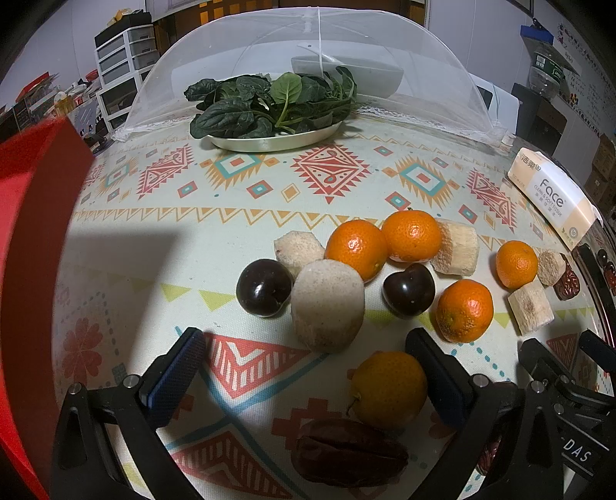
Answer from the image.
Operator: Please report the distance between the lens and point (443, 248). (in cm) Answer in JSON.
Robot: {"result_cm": 11.9}
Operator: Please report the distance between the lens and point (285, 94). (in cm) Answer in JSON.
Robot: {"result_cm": 20.0}
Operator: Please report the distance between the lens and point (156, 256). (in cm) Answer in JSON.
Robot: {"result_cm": 14.6}
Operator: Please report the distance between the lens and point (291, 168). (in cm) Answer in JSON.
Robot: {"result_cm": 20.5}
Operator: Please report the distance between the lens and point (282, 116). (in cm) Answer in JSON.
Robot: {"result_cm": 21.2}
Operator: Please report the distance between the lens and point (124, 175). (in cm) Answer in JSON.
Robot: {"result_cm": 22.3}
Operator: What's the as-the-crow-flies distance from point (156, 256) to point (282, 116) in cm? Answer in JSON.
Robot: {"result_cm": 18.1}
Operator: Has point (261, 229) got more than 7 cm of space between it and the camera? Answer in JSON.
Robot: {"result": true}
